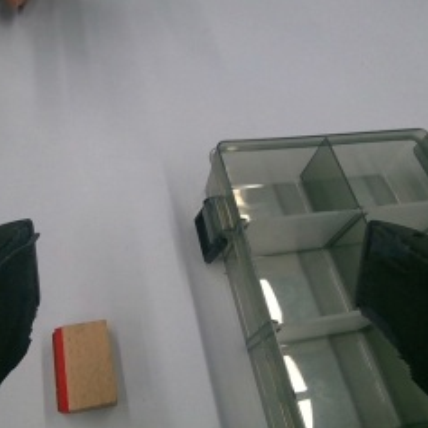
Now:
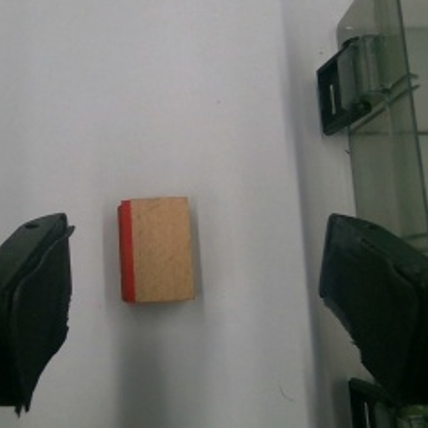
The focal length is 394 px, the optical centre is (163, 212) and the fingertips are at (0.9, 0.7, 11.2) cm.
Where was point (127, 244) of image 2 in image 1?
[60, 362]
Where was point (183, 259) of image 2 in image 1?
[105, 368]
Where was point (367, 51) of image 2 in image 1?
[216, 206]
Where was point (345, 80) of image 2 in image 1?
[209, 224]
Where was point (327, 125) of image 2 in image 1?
[206, 256]
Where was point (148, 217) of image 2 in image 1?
[76, 339]
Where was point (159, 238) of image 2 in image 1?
[85, 354]
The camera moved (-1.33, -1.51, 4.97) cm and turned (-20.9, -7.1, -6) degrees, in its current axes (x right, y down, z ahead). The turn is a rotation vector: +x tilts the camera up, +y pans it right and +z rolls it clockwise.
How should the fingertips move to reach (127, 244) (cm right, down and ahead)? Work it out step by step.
In image 1: (60, 362)
Lens distortion: small
Without the rotation = (60, 362) rotated by (20.9, 7.1, 6) degrees = (109, 202)
Parallax in y = 202 - 244 = -42 px
Pixels from centre = 202 - 212 = -10 px
Depth = (focal length * move down - pixels from centre * move ahead) / parallax = (394 * (-1.51) - (-10) * 4.97) / (-42) = (-594.94 - (-49.7)) / (-42) = -545.24 / (-42) = 13.0 cm
Right of the camera = (x - centre x) * depth / focal length = (127 - 163) * 13.0 / 394 = -1.2 cm
Down from the camera = (y - centre y) * depth / focal length = (244 - 212) * 13.0 / 394 = 1.1 cm
From the fingertips = (right, down, depth) - fingertips = (-1.2, 1.1, 13.0) - (0.9, 0.7, 11.2) = (-2.1, 0.4, 1.8) cm
If I closed now, would that point be between the fingertips? no
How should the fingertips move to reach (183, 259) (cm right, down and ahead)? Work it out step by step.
In image 1: (105, 368)
Lens distortion: small
Without the rotation = (105, 368) rotated by (20.9, 7.1, 6) degrees = (149, 212)
Parallax in y = 212 - 259 = -47 px
Pixels from centre = 212 - 212 = 0 px
Depth = (focal length * move down - pixels from centre * move ahead) / parallax = (394 * (-1.51) - 0 * 4.97) / (-47) = (-594.94 - 0) / (-47) = -594.94 / (-47) = 12.7 cm
Right of the camera = (x - centre x) * depth / focal length = (183 - 163) * 12.7 / 394 = 0.6 cm
Down from the camera = (y - centre y) * depth / focal length = (259 - 212) * 12.7 / 394 = 1.5 cm
From the fingertips = (right, down, depth) - fingertips = (0.6, 1.5, 12.7) - (0.9, 0.7, 11.2) = (-0.3, 0.8, 1.5) cm
If I closed now, would that point be between the fingertips? maybe
